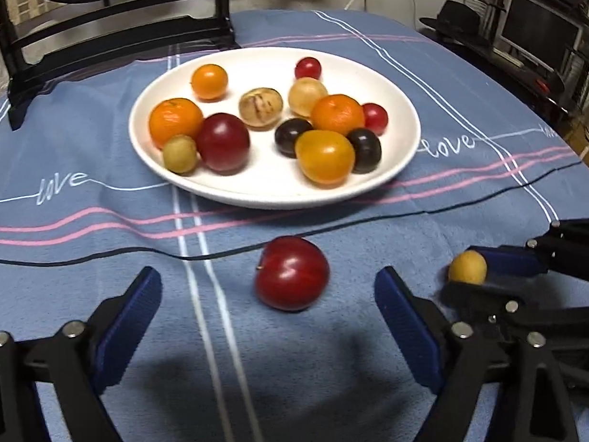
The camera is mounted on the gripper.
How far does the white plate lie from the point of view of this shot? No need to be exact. The white plate sits 21 centimetres from the camera.
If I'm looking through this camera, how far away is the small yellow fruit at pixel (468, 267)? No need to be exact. The camera is separated from the small yellow fruit at pixel (468, 267) by 14 centimetres.
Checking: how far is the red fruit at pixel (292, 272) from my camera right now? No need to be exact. The camera sees the red fruit at pixel (292, 272) at a depth of 13 centimetres.
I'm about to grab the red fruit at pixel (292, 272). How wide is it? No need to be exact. To grasp the red fruit at pixel (292, 272), the gripper must open about 3 centimetres.
